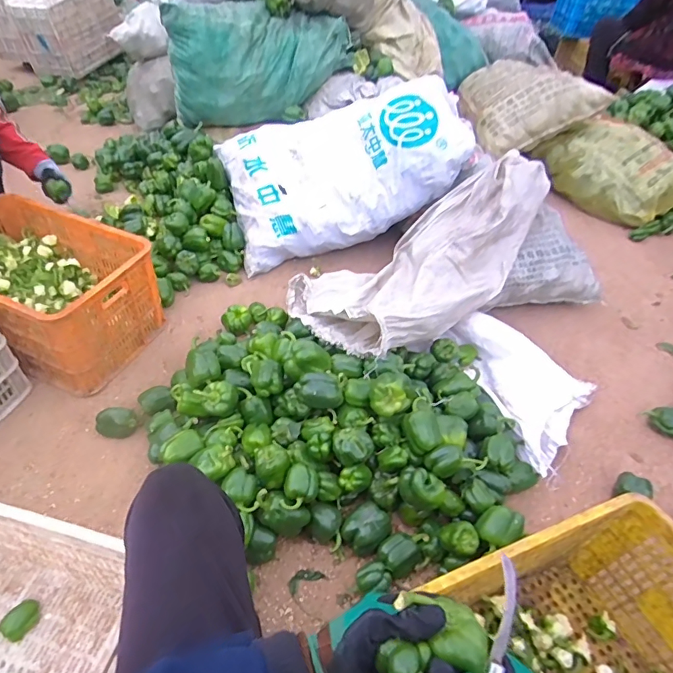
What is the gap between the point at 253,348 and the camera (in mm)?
1111

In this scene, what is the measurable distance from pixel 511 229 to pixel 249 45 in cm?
120.1

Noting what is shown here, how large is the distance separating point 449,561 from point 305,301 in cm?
72.2

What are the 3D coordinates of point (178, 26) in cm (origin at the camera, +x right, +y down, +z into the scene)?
(-53.9, -104.2, 162.3)

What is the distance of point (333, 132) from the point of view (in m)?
1.487

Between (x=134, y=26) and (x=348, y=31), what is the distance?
0.874 m

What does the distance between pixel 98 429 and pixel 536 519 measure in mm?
1013

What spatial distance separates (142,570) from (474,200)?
129.4 cm

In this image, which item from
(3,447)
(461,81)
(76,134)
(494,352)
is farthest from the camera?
(461,81)

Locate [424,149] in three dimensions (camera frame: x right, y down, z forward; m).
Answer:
(0.264, -0.564, 1.474)

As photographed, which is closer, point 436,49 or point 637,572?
point 637,572

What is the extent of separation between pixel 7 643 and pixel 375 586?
0.656 m

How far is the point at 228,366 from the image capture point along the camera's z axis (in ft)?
3.545

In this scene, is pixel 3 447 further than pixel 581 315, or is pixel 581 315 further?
pixel 581 315

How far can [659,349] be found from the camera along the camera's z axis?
1453 mm

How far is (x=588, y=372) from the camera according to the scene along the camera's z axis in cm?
135.2

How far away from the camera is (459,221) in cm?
142.0

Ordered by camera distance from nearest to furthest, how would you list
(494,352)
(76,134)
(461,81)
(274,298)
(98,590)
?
1. (98,590)
2. (494,352)
3. (274,298)
4. (76,134)
5. (461,81)

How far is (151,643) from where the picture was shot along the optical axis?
1.525 ft

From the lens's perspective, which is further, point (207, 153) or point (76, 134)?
point (76, 134)

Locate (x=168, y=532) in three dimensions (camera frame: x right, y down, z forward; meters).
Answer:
(-0.201, 0.234, 0.520)

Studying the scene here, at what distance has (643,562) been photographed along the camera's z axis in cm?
78.6

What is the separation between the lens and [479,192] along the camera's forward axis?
1.413 metres
